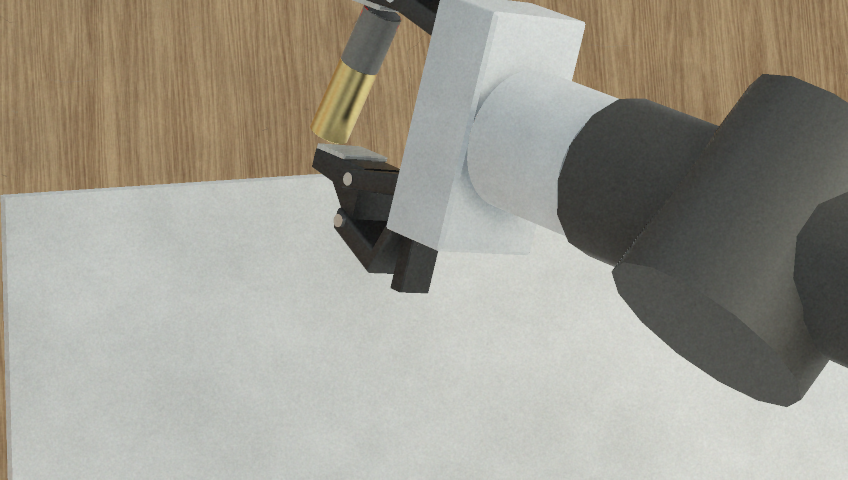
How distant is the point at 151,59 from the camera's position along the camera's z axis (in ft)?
7.120

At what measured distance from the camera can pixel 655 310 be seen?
1.057 metres

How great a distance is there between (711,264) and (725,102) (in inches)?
45.16

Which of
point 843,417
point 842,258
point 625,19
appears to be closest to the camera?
point 842,258

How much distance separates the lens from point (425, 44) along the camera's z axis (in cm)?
217.1

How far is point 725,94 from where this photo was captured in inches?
84.92

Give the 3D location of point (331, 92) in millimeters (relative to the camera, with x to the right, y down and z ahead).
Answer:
(-32, -52, 1192)

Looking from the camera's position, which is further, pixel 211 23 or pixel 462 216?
pixel 211 23

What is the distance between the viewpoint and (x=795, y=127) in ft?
3.388

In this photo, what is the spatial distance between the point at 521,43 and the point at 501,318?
0.155m

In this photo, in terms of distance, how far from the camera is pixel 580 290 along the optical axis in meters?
1.253

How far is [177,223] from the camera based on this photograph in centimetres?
126.3

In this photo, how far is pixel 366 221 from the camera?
1182 millimetres

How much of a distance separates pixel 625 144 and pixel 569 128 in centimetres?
2.7

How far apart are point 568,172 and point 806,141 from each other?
8.8cm

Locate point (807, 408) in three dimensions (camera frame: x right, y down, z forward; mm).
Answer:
(140, 61, 1237)

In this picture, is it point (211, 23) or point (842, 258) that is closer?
point (842, 258)

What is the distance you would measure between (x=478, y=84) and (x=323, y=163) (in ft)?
0.297

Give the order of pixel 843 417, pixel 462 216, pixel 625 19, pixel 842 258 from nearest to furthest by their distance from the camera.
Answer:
pixel 842 258 < pixel 462 216 < pixel 843 417 < pixel 625 19

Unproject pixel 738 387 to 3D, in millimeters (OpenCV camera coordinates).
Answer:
(99, 46, 1069)

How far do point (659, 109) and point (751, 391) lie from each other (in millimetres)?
96

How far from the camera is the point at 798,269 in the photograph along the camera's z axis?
1.018 metres

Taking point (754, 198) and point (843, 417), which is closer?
point (754, 198)
